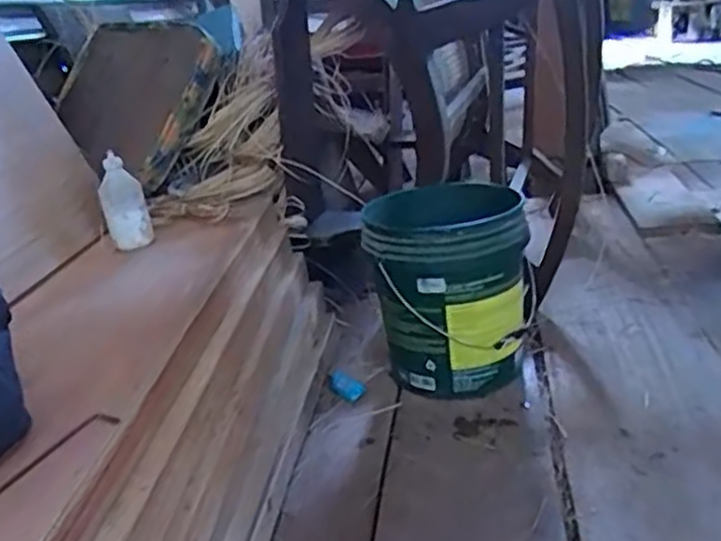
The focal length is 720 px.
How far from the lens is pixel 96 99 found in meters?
1.652

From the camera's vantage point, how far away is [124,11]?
226.6 cm

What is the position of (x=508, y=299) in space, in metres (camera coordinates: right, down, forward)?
(0.265, 0.053, 1.297)

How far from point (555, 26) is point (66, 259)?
1.111m

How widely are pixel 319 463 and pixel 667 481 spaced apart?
21.04 inches

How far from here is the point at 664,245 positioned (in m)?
1.904

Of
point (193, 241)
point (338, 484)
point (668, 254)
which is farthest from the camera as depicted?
point (668, 254)

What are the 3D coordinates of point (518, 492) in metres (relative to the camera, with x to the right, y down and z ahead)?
(0.228, 0.322, 1.052)

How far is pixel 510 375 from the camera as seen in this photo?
53.80 inches

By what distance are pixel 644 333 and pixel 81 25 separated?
63.24 inches

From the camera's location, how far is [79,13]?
6.382 ft

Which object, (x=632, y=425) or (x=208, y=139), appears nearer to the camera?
(x=632, y=425)

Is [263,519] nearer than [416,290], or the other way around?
[263,519]

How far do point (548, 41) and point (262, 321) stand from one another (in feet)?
2.961

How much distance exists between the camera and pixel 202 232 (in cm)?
132.3

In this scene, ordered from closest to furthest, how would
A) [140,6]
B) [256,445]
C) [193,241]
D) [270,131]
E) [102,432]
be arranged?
[102,432], [256,445], [193,241], [270,131], [140,6]

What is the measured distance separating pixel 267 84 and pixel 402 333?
0.644 meters

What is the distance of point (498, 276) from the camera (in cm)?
126.1

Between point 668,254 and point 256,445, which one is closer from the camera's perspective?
point 256,445

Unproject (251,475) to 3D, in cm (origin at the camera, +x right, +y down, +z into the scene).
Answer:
(-14.5, 27.3, 96.1)

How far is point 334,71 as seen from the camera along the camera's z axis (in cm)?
172.3

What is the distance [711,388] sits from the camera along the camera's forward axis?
1234 millimetres

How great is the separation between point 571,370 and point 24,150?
43.46 inches
